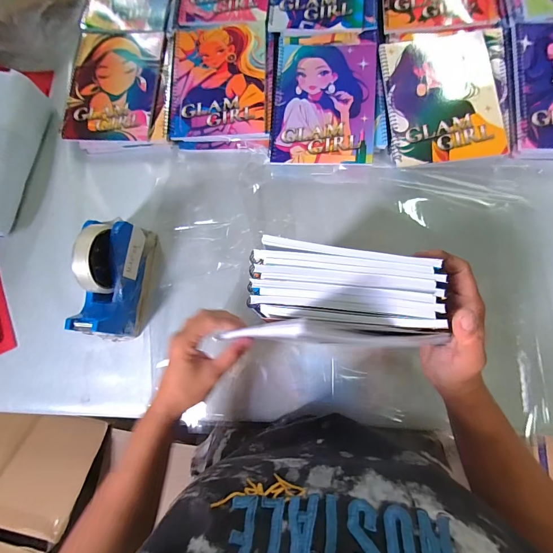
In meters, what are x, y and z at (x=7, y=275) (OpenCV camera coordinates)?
(-0.429, -0.001, 0.522)

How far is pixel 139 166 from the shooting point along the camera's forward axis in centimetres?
51.6

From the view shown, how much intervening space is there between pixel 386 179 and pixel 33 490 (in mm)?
777

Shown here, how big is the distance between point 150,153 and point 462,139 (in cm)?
45.9

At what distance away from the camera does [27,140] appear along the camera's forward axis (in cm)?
51.7

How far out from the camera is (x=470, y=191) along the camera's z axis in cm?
46.1

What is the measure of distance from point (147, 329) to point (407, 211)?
1.339 feet

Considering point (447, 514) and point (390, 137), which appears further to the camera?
point (390, 137)

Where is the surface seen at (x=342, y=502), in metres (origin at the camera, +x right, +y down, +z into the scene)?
(0.042, 0.144, 0.208)

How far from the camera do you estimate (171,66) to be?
526 mm

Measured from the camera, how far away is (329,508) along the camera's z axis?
0.668ft

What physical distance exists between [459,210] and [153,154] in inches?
18.28

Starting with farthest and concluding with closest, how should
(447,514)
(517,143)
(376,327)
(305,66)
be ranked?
(305,66)
(517,143)
(376,327)
(447,514)

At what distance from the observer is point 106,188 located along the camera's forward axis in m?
0.519

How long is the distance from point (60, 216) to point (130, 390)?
29.4 cm

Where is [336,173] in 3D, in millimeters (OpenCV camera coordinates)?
(90, -156, 495)

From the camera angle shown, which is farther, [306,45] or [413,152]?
[306,45]

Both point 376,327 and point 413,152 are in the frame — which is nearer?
point 376,327

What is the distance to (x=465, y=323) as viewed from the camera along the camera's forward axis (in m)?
0.233

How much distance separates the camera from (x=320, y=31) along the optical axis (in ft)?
1.674

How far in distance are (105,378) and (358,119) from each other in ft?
1.719

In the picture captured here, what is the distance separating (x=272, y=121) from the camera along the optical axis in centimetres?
48.9

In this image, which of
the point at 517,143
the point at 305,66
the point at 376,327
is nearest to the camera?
the point at 376,327
